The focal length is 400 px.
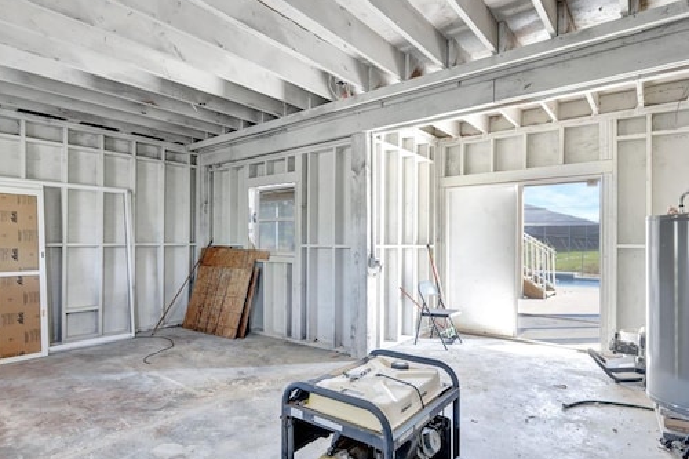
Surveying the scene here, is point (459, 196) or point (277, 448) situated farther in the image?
point (459, 196)

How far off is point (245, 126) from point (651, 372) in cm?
511

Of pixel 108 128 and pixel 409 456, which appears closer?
pixel 409 456

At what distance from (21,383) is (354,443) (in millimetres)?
3601

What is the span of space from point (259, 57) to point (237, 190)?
9.43ft

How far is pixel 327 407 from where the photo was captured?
1581 millimetres

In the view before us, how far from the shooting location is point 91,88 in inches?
155

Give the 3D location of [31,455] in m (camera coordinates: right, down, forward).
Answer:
(-1.91, 1.38, 2.37)

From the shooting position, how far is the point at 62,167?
16.2ft

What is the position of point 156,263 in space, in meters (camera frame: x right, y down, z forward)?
(-2.82, 0.52, 5.95)

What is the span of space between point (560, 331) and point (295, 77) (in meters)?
5.21

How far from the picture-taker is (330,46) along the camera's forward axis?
144 inches

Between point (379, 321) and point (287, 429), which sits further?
point (379, 321)

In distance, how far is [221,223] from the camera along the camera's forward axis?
6.31 m

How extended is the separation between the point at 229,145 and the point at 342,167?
198cm

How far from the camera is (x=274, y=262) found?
18.2ft

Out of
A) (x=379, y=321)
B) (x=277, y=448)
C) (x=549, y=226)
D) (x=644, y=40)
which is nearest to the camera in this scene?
(x=277, y=448)

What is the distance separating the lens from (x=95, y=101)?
14.2 feet

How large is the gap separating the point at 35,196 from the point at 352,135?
373cm

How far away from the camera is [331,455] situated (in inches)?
62.5

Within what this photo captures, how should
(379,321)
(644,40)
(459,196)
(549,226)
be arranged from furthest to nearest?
(549,226)
(459,196)
(379,321)
(644,40)

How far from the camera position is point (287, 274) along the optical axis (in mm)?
5443

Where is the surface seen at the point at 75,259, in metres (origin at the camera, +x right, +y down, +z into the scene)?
(-3.47, 0.39, 5.09)
